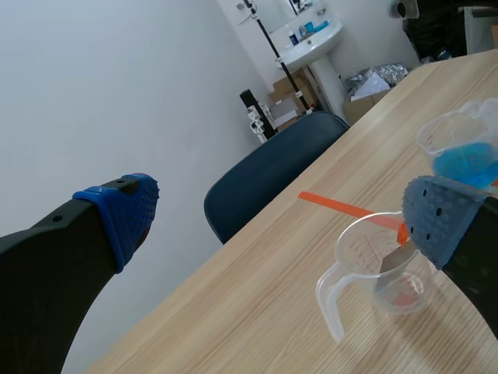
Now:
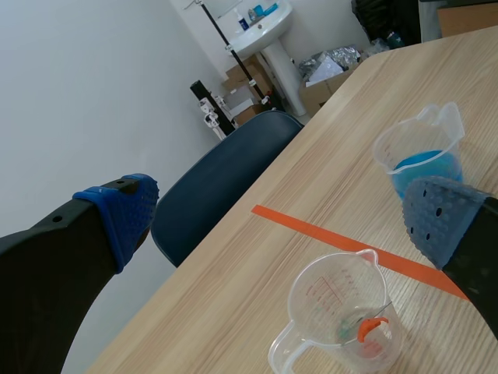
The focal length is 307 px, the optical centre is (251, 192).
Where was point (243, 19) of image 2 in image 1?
[294, 35]
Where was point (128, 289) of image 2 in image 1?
[171, 271]
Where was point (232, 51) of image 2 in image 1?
[282, 64]
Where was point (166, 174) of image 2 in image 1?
[212, 172]
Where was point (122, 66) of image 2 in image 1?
[181, 72]
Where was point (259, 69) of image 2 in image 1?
[305, 83]
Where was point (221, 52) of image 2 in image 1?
[270, 65]
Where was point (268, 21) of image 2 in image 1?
[317, 37]
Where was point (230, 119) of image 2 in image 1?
[274, 128]
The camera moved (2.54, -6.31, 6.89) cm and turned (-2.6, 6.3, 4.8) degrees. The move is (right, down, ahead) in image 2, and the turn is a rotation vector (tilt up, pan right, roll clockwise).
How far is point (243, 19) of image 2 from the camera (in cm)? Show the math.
In image 1: (294, 35)
Lens distortion: small
Without the rotation = (294, 35) rotated by (2.6, -6.3, -4.8) degrees = (247, 16)
Disparity in x = 247 - 243 = 4 px, too small to triangulate
Depth ~ 259.4 cm
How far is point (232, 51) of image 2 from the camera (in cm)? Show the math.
In image 1: (282, 64)
Lens distortion: small
Without the rotation = (282, 64) rotated by (2.6, -6.3, -4.8) degrees = (237, 47)
Disparity in x = 237 - 232 = 5 px, too small to triangulate
Depth ~ 188.4 cm
